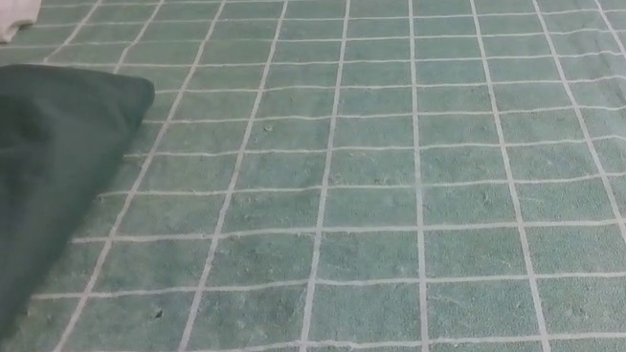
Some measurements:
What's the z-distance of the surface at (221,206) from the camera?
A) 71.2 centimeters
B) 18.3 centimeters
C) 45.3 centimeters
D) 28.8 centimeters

C) 45.3 centimeters

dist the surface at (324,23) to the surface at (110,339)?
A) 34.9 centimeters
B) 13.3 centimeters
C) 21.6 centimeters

A) 34.9 centimeters

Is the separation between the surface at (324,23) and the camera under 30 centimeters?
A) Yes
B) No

B) No

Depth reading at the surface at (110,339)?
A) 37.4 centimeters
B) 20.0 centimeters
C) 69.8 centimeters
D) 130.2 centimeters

A) 37.4 centimeters

